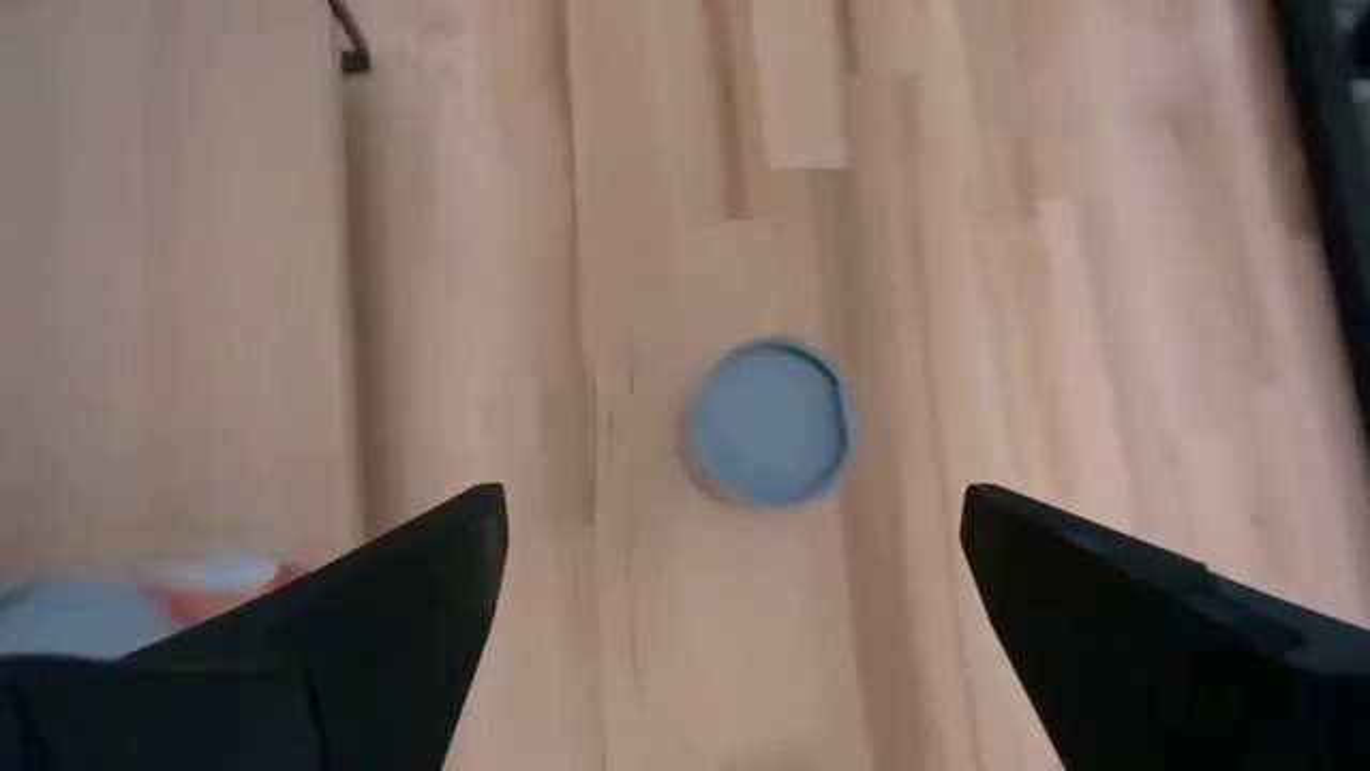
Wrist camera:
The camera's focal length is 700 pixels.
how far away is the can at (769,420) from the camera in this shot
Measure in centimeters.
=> 31.9
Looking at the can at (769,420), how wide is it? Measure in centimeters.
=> 7.9
